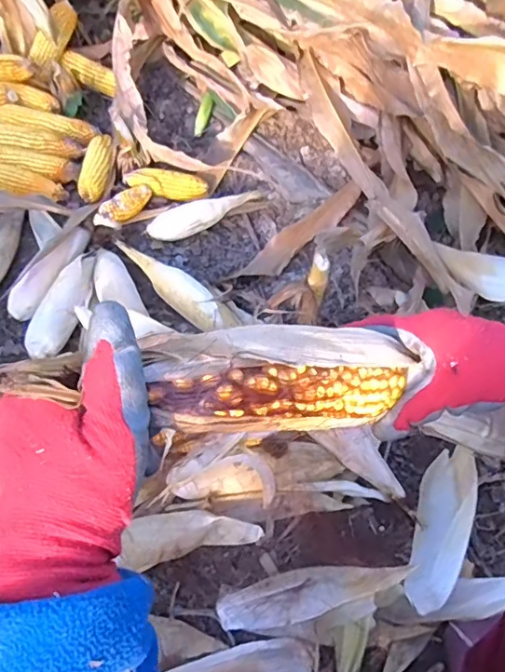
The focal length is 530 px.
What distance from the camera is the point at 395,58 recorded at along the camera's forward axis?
1.037 meters

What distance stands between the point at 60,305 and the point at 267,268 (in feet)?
1.243

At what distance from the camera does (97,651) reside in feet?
0.683

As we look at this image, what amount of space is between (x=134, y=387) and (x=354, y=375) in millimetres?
157

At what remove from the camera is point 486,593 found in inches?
27.55

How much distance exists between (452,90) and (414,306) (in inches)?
20.29

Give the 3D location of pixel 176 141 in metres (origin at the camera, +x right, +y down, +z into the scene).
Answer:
(-0.170, -0.435, 1.194)

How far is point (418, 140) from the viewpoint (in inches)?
40.21

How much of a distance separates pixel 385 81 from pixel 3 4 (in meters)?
0.879

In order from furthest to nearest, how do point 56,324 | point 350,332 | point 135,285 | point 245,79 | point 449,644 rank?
1. point 245,79
2. point 135,285
3. point 56,324
4. point 449,644
5. point 350,332

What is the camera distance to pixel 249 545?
2.431ft

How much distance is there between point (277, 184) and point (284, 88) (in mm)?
228

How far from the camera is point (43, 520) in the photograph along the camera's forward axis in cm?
22.5

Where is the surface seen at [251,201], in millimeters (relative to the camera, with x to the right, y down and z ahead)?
(-3, -272, 1077)

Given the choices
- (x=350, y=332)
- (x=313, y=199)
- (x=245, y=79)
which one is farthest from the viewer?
(x=245, y=79)

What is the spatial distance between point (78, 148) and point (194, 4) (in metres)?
0.458

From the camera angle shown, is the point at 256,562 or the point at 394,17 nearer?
the point at 256,562

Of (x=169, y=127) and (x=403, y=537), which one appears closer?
(x=403, y=537)

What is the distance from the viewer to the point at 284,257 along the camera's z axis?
40.31 inches

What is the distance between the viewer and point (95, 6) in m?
1.459

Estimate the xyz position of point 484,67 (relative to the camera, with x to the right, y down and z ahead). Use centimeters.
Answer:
(38.4, -44.6, 88.4)

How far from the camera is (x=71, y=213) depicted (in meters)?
1.024

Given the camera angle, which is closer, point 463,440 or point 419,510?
point 463,440
